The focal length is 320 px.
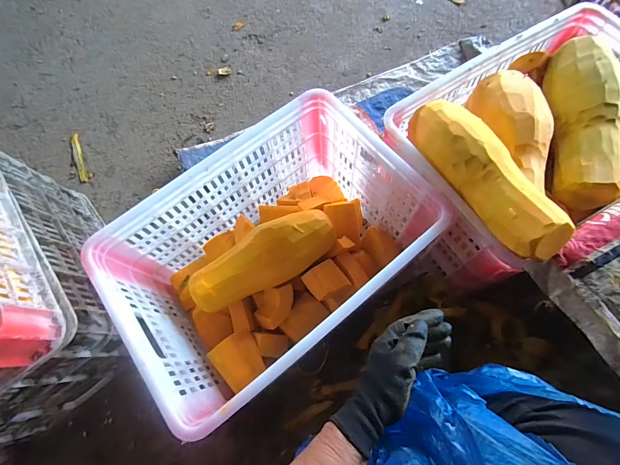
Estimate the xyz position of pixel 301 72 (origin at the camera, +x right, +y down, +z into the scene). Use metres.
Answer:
(-0.026, -0.477, 0.963)

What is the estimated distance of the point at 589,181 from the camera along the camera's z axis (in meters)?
0.50

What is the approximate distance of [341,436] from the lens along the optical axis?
32.0 centimetres

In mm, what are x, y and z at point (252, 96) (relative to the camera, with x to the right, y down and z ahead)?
(-167, -400, 945)

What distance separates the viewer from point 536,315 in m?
0.66

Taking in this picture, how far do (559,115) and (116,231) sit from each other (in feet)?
2.60

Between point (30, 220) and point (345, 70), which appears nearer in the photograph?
point (30, 220)

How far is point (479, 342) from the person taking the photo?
0.69 metres

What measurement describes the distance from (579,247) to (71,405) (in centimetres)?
92.1

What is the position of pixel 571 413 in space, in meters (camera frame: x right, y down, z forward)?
(0.231, 0.160, 0.285)

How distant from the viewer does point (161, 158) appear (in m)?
0.88

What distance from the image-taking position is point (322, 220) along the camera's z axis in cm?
63.2

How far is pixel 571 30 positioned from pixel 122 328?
1.01 meters

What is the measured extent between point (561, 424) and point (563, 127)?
0.50 m

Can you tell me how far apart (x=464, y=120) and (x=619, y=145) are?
0.26m

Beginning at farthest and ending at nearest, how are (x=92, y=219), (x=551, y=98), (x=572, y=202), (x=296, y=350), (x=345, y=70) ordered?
1. (x=345, y=70)
2. (x=92, y=219)
3. (x=551, y=98)
4. (x=572, y=202)
5. (x=296, y=350)

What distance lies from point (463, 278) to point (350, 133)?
34.5cm

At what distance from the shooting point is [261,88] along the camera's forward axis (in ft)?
3.13

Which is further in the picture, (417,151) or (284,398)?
(284,398)

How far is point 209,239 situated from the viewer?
0.71 metres

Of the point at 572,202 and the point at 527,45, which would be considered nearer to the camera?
the point at 572,202

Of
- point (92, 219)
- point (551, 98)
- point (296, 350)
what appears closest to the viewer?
point (296, 350)

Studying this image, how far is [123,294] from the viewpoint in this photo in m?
0.52
